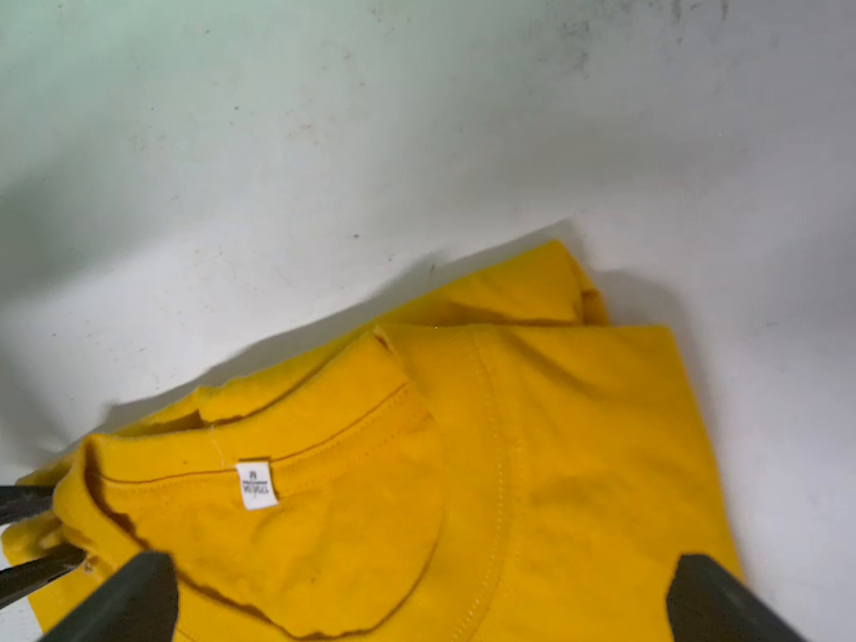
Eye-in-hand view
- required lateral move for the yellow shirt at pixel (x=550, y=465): Right.
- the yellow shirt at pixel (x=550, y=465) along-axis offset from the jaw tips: 2 inches.
